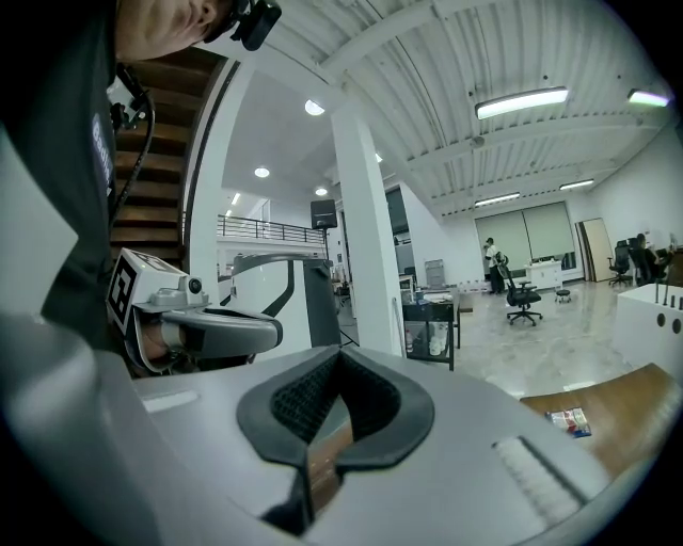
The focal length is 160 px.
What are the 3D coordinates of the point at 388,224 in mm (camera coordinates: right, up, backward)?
(311, 277, -1034)

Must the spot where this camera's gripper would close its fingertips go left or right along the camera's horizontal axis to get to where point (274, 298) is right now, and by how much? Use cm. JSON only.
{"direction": "left", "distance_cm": 37.3}

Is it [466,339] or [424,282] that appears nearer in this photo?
[466,339]

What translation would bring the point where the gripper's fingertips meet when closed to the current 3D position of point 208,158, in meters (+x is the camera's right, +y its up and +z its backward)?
(-0.526, 0.482, -0.352)

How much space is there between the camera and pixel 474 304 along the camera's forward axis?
3.50 meters

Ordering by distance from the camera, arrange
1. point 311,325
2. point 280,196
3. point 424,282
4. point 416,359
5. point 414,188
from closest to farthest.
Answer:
1. point 311,325
2. point 416,359
3. point 414,188
4. point 424,282
5. point 280,196

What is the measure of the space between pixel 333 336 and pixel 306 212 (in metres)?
7.53

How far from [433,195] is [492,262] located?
2782mm

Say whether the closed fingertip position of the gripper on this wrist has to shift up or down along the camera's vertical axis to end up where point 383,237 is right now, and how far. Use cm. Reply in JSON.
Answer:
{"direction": "up", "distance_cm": 22.5}

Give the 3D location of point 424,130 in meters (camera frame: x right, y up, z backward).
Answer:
(1.065, 1.763, -1.592)

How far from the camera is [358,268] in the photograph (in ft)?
3.32

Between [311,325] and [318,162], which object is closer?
[311,325]

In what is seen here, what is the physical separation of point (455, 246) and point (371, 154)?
5048 mm

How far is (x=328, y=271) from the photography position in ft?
3.83

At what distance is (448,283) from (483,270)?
1.22 m

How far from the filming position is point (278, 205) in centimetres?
688.9

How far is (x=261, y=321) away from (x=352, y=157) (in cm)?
121.3

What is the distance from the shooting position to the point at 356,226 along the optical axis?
1010 millimetres

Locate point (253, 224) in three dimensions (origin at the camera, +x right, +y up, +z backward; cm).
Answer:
(-380.4, 177.2, -627.7)

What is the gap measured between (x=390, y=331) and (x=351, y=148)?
1.25 m

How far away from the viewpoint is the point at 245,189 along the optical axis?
5601 mm

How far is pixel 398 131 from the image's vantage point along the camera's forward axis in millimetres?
1645

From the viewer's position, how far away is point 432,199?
12.231 feet

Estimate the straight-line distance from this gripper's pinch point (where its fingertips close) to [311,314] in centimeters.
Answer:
94.1

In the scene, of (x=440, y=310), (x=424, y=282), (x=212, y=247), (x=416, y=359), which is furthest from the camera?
(x=424, y=282)

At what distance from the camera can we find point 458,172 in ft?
8.14

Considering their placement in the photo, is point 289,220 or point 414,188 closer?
point 414,188
